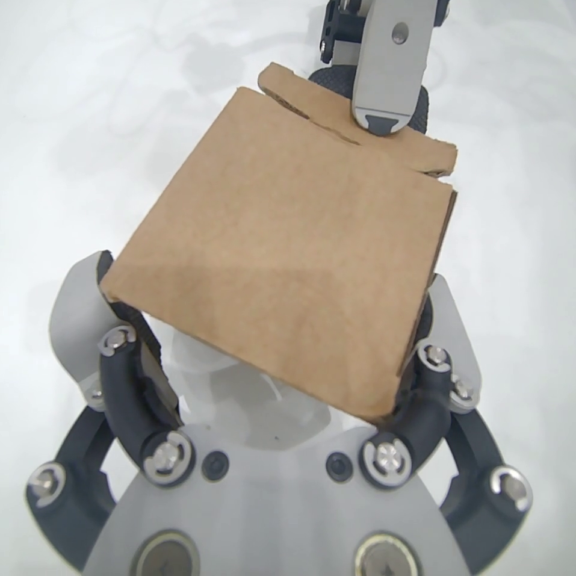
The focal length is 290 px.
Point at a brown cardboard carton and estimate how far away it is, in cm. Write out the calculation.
Pixel: (299, 240)
Endpoints: (178, 171), (427, 291)
Span in pixels = √((427 − 178)² + (291 − 171)²) = 276 px
Real span ≈ 8.5 cm
Depth = focal length × real span / span in pixels = 290 × 8.5 / 276 = 8.9 cm
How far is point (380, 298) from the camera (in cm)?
8.4
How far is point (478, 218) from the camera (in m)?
0.193
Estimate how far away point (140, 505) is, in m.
0.052
